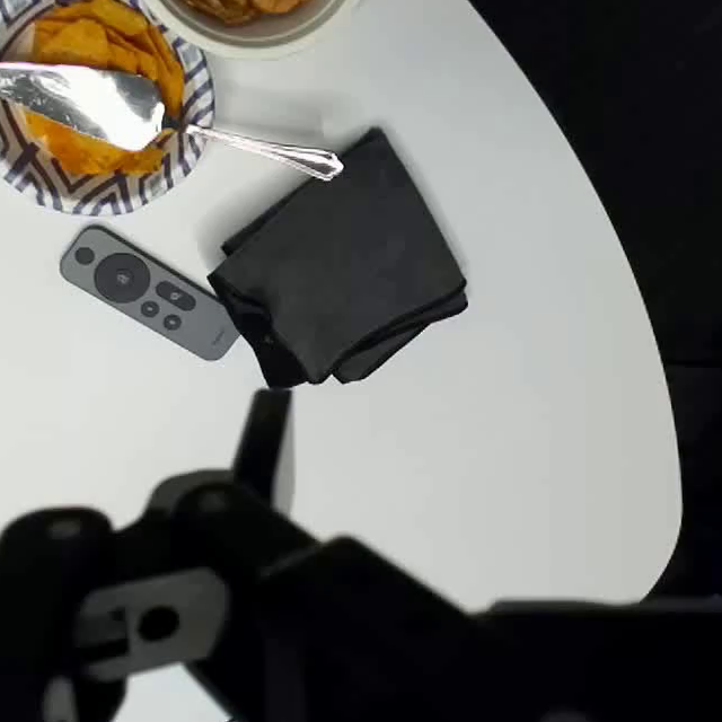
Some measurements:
(1) What distance is there between the grey remote @ (x=148, y=292) and the spatula @ (x=80, y=103)? (Unit: cm) Answer in JSON.
Solution: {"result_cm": 14.5}
(2) How long is it, the grey remote @ (x=148, y=292)? (Unit: cm) Answer in JSON.
Solution: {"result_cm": 14.1}
(3) For a two-finger grasp, how wide is the grey remote @ (x=148, y=292)? (Unit: cm) Answer in JSON.
Solution: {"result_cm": 4.8}
